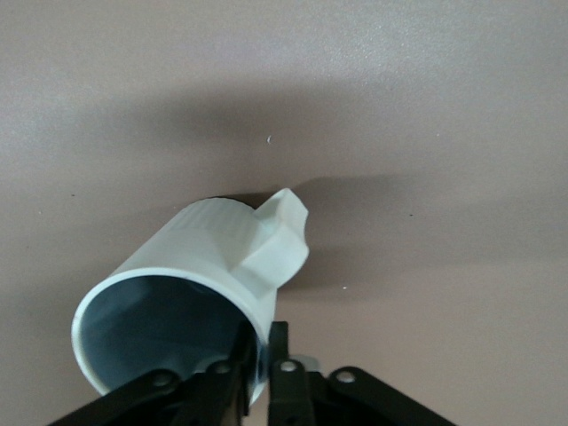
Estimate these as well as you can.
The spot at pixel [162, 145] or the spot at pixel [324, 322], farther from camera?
The spot at pixel [324, 322].

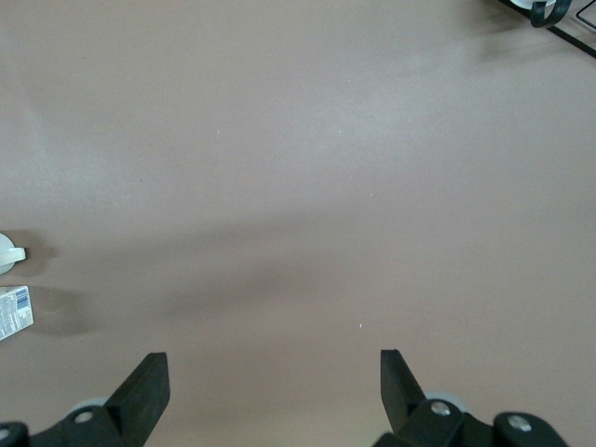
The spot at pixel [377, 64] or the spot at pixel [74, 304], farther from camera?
The spot at pixel [74, 304].

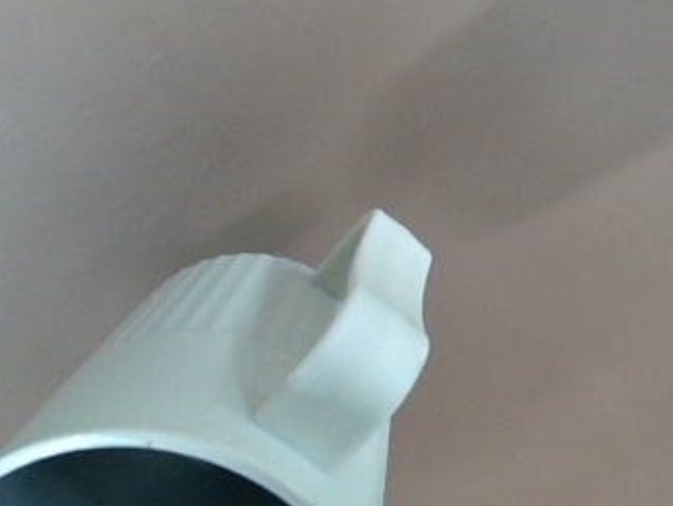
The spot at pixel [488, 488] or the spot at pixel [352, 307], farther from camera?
The spot at pixel [488, 488].

